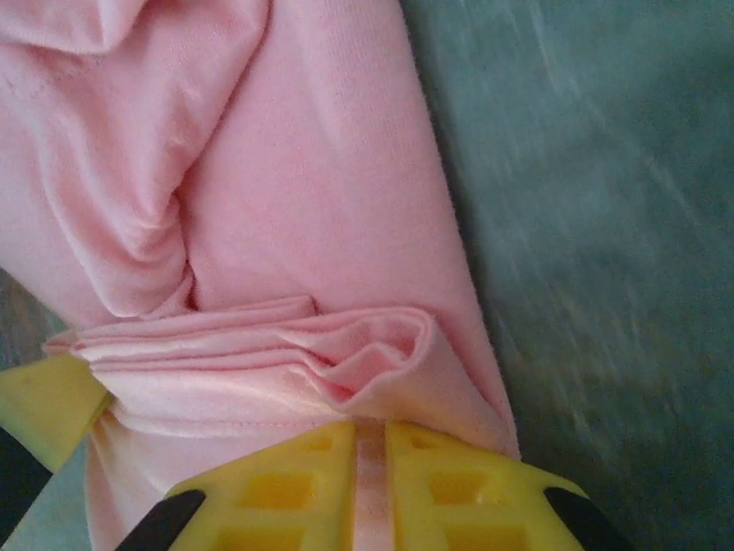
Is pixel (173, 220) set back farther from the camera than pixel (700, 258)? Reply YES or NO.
YES
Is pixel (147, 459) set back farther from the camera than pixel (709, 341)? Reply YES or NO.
YES
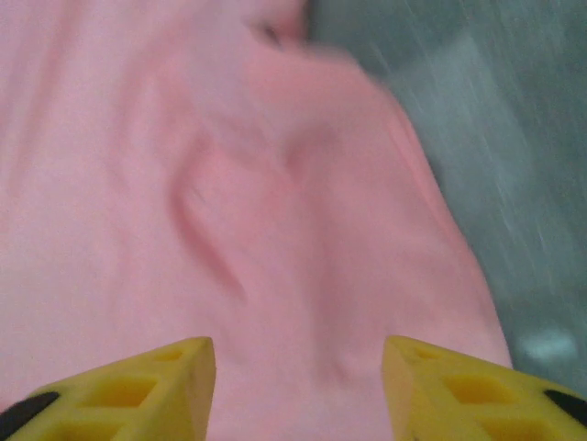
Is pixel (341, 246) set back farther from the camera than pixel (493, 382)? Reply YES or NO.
YES
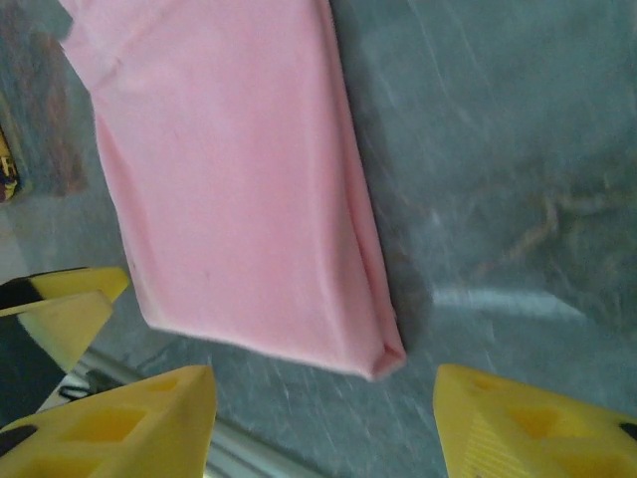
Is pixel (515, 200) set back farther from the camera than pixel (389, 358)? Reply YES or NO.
NO
